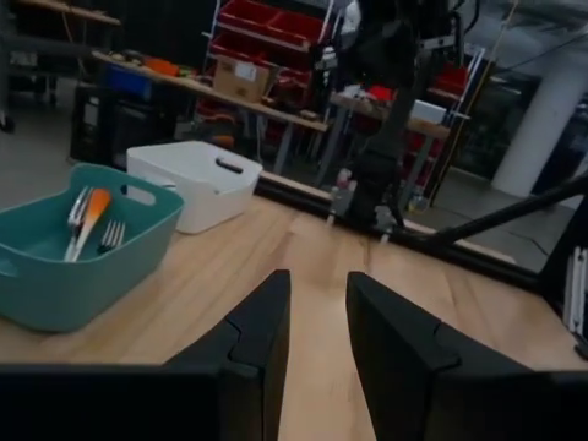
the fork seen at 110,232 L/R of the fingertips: left
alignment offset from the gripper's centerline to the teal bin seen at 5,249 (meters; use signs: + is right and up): (-0.213, -0.057)
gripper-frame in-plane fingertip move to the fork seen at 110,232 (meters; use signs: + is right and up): (-0.225, -0.114)
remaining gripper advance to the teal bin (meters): 0.160
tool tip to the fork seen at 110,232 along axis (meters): 0.343
